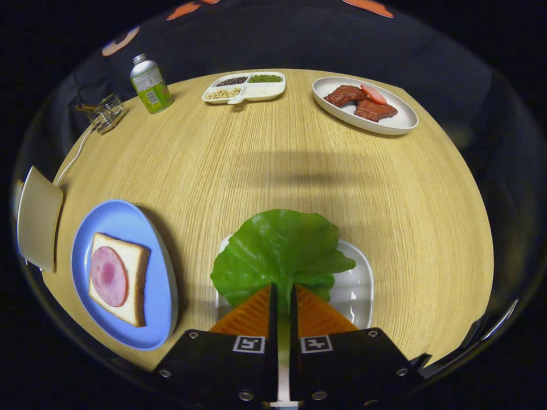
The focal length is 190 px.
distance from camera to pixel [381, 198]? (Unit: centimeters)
The estimated depth of pixel [381, 198] from the camera is 18.4 cm.
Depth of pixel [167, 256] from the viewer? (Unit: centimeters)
Pixel [167, 256] appears at a camera distance of 14.8 cm.
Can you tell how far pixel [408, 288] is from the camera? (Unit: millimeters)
Seen from the camera, pixel [408, 288] lies at a depth of 135 mm.
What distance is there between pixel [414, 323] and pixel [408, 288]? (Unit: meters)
Taking depth into account, pixel [414, 323] and pixel [408, 288] are 0.052 m apart.
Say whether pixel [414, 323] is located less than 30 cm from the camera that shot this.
Yes.
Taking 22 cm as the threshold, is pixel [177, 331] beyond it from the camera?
No.
